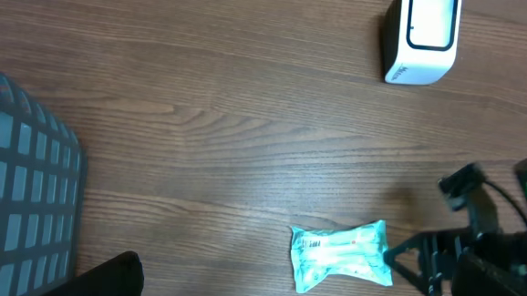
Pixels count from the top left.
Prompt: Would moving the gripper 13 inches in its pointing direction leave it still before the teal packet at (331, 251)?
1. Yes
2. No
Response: 2

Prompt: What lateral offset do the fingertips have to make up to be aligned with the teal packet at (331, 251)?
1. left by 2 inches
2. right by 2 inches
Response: 2

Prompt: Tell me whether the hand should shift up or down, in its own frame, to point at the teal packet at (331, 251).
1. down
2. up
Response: 1

